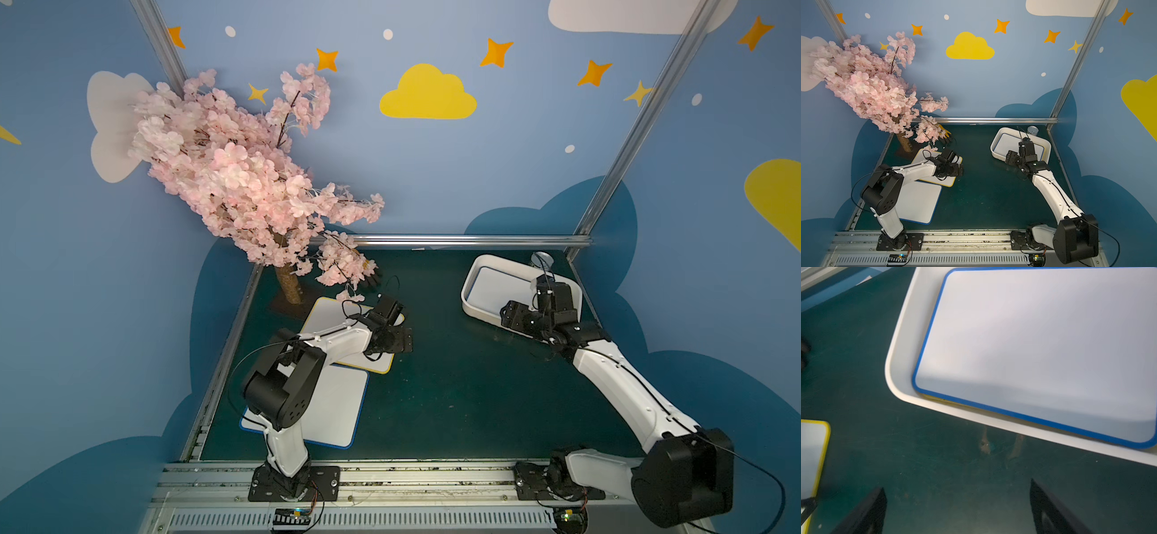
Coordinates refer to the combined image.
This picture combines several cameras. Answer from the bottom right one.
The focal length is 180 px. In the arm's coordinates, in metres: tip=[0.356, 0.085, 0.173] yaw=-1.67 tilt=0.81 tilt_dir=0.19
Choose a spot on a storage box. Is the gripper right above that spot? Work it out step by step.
Storage box: at (902, 324)
Going straight down, the gripper lands at: (990, 474)
Error right in the picture ~ -0.114 m
Error up in the picture ~ 0.197 m
Picture right, in the arm's axes = (cos(yaw), sin(yaw)) = (cos(-1.67), sin(-1.67)) = (-0.099, -0.995)
Picture up, in the arm's axes = (-sin(yaw), cos(yaw)) = (0.995, -0.099)
Move = error right * picture right + error up * picture up = -0.114 * (-0.099, -0.995) + 0.197 * (0.995, -0.099) = (0.207, 0.094) m
Goal = tip + move = (0.356, 0.085) + (0.207, 0.094) = (0.563, 0.179) m
Length of the move = sqrt(0.207**2 + 0.094**2) = 0.227 m
Lined up (within 0.02 m)? 0.227 >= 0.02, so no
